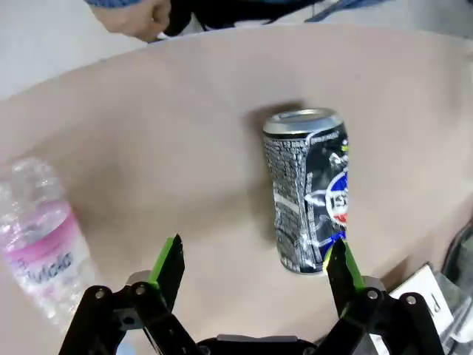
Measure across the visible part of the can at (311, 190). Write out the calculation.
Actual size ≈ 5.1 cm
Opposite edges: (273, 195), (347, 186)
Size in the image = √((347 − 273)² + (195 − 186)²) = 75 px
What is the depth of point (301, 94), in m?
0.19
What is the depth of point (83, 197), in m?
0.16
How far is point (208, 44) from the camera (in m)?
0.16
